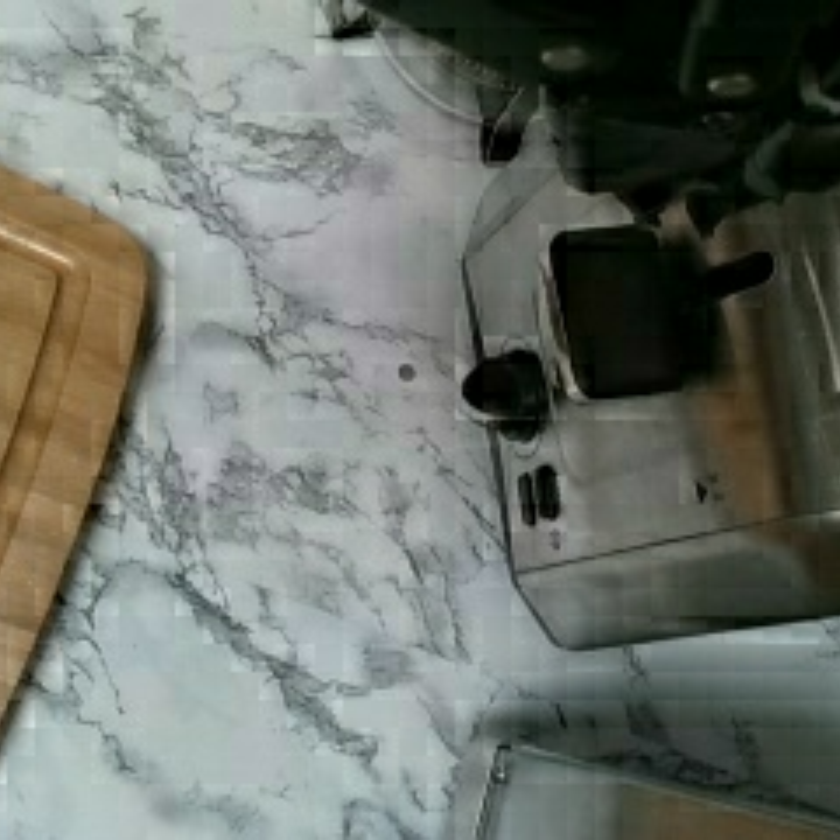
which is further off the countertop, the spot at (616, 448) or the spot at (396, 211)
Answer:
The spot at (616, 448).
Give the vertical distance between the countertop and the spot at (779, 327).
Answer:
168 mm.
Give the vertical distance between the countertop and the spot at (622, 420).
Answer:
112 mm.
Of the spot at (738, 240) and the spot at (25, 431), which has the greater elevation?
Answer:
The spot at (738, 240).
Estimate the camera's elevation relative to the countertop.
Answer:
355 mm.
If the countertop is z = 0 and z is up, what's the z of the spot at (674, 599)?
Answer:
109 mm.
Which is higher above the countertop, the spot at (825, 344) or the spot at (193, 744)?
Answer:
The spot at (825, 344).
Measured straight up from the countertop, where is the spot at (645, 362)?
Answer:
147 mm.
